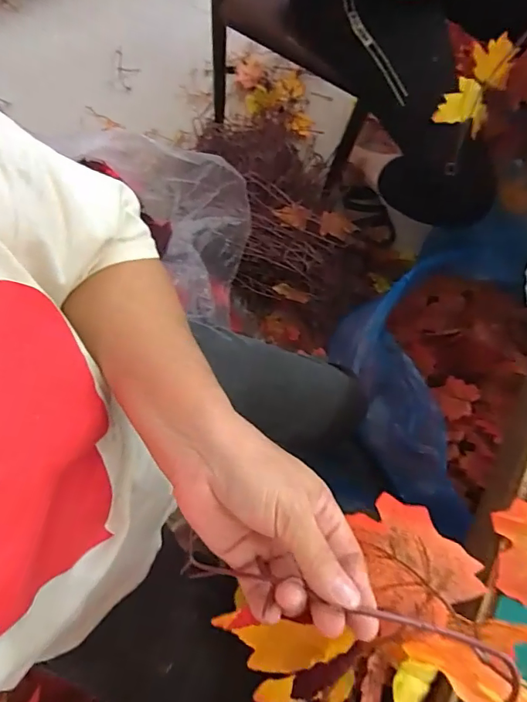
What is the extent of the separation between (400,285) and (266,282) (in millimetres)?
278

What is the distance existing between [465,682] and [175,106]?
1.37m

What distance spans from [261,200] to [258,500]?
898 mm

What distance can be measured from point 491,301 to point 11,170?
3.193 ft

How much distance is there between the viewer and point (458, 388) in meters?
0.96

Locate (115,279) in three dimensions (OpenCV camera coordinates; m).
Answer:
(-0.102, -0.051, 0.316)

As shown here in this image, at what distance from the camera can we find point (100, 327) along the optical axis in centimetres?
30.7

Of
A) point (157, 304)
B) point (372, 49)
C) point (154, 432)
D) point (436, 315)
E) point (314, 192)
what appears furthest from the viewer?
point (314, 192)

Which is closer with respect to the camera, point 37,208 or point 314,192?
point 37,208

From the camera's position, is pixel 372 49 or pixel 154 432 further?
pixel 372 49

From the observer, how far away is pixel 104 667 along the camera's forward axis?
1.623 feet

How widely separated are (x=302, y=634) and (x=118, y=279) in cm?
26.4

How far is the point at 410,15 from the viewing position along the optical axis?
0.88 metres

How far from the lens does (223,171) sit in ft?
2.88

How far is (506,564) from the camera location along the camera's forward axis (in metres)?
0.35

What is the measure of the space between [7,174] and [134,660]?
487mm

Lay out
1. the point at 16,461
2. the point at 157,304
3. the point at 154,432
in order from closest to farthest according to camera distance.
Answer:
the point at 16,461 → the point at 154,432 → the point at 157,304

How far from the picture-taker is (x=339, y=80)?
84.0 centimetres

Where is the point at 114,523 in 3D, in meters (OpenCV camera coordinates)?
(-0.117, 0.132, 0.372)

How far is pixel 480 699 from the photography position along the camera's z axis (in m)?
0.24

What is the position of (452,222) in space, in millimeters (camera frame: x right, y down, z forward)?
(338, -236, 860)

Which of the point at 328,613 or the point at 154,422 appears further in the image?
the point at 154,422

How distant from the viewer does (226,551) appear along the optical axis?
28.7 cm
